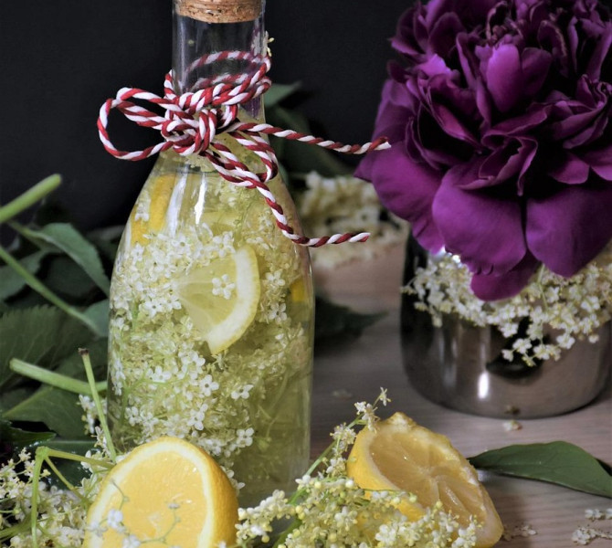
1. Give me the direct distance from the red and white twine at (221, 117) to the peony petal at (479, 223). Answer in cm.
14.0 cm
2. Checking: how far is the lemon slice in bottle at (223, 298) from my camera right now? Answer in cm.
56.9 cm
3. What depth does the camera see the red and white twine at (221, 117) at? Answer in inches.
22.0 in
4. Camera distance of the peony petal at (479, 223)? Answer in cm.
62.9 cm
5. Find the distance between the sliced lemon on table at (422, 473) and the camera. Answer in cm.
58.7 cm
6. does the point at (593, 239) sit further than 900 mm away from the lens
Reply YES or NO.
NO
